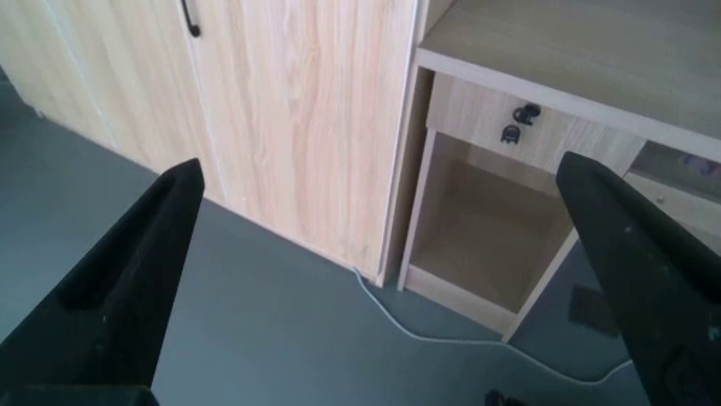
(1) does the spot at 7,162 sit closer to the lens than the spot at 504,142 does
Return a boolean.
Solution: False
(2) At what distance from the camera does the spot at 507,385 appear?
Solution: 98.3 centimeters
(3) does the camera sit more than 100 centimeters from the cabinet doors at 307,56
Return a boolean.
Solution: False
